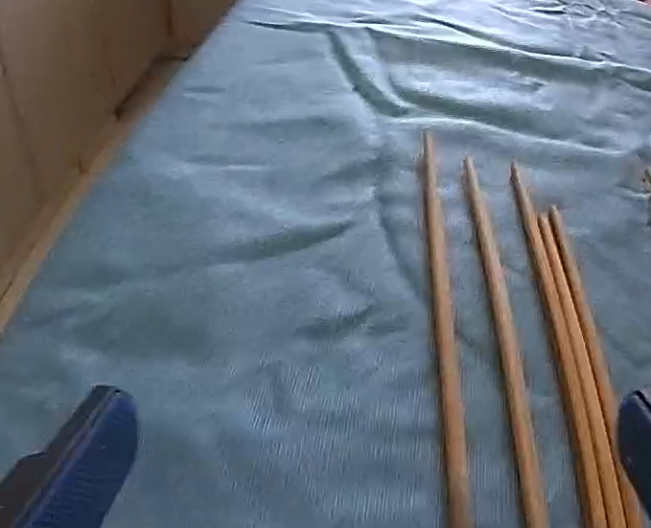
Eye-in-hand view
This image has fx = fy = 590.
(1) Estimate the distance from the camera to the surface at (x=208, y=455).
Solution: Around 0.202 m.
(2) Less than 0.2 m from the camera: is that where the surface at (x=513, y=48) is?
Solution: No.
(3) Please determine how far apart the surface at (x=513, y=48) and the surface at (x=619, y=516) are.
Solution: Around 0.359 m.
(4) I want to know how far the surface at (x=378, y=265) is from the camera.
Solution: Around 0.268 m.
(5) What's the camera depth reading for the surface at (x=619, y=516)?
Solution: Around 0.182 m.
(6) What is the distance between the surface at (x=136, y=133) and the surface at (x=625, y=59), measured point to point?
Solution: Around 0.392 m.
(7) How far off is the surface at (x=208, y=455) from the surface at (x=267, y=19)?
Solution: Around 0.339 m.
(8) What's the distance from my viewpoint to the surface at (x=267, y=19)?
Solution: Around 0.425 m.
